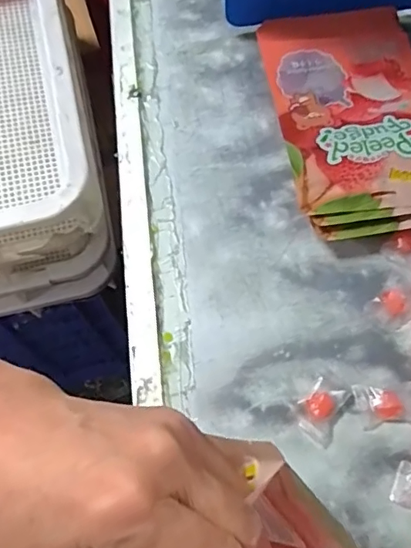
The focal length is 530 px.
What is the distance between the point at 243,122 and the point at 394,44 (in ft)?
0.601

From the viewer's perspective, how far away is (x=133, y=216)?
1.647 ft

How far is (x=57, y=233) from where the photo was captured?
53.7 centimetres

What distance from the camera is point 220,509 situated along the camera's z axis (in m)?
0.190

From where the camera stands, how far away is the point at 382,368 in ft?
1.437

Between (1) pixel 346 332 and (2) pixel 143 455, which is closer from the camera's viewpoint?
(2) pixel 143 455

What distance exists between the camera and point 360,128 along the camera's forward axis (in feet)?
1.628

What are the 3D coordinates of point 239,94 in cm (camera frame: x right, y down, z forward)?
(3.7, -19.2, 56.1)

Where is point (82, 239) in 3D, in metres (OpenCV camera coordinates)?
(-0.133, -0.038, 0.584)

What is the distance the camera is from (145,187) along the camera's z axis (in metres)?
0.518

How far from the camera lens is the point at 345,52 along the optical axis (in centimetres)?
54.9

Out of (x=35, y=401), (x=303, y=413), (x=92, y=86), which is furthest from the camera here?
(x=92, y=86)

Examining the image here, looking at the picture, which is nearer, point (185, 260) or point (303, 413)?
point (303, 413)

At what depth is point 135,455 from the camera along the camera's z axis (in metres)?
0.183

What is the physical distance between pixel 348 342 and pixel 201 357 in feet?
0.418

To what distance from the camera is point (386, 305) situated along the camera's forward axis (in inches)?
17.74

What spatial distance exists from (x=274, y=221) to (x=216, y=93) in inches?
6.49

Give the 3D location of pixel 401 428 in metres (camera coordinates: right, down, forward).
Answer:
(0.160, 0.126, 0.420)

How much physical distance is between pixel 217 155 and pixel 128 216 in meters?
0.110

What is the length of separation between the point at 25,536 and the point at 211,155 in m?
0.406

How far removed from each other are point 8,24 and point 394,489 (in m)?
0.620

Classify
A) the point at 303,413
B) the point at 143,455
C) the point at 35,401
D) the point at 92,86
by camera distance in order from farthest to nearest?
the point at 92,86 → the point at 303,413 → the point at 35,401 → the point at 143,455

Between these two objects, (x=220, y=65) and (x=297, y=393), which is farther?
(x=220, y=65)
